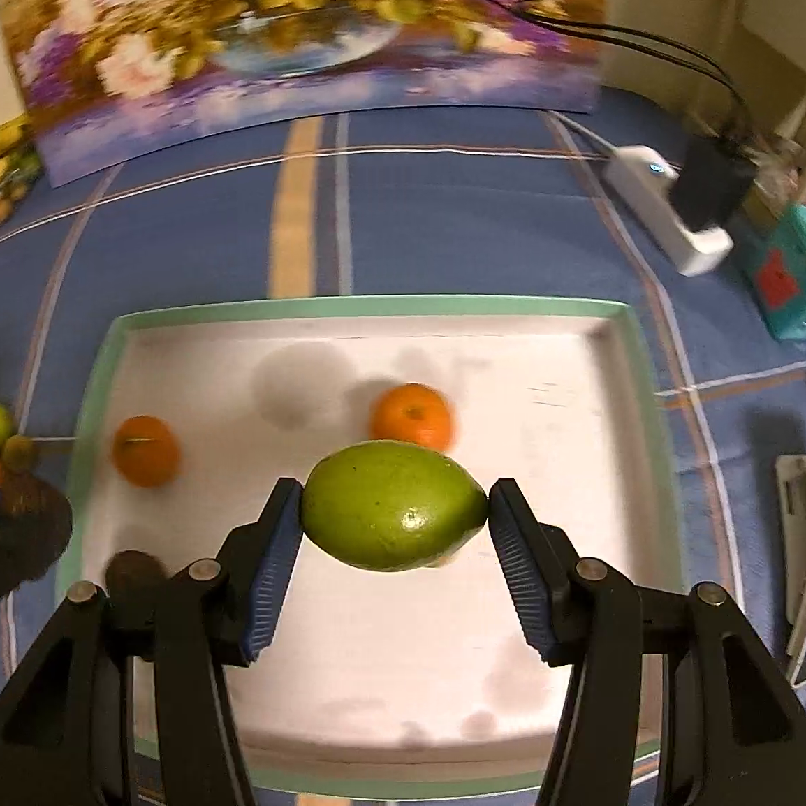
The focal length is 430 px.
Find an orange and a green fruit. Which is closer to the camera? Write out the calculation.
Orange: at (412, 413), depth ≈ 17.9 cm
Green fruit: at (380, 504), depth ≈ 10.0 cm
Comparison: 10.0 < 17.9
Closer to the camera: green fruit
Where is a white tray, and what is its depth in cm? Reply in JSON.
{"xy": [392, 684], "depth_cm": 15.5}
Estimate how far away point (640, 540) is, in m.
0.176
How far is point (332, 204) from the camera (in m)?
0.274
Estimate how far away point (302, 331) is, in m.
0.228
